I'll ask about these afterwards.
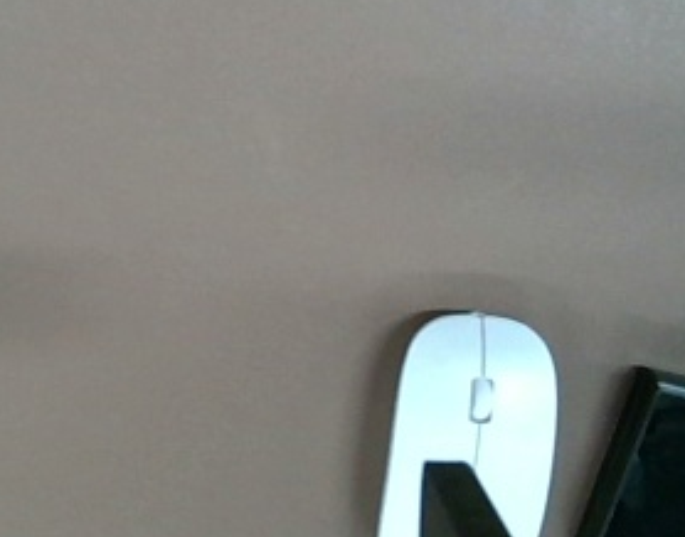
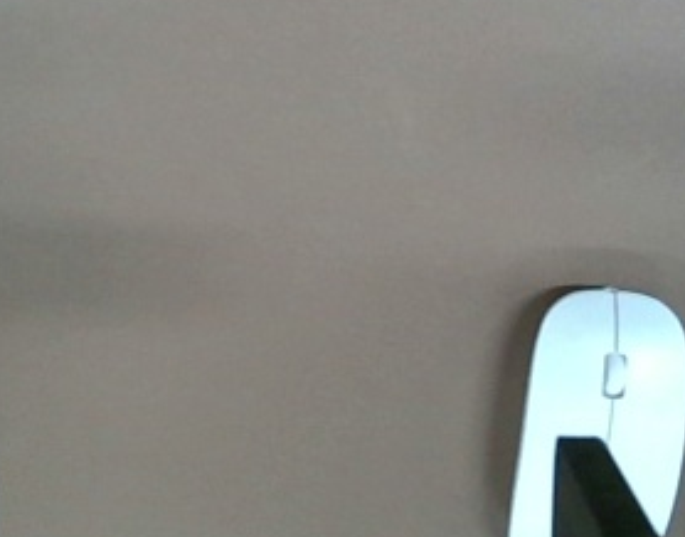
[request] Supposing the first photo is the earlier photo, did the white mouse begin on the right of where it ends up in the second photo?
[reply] no
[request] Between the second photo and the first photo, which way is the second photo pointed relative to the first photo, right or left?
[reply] left
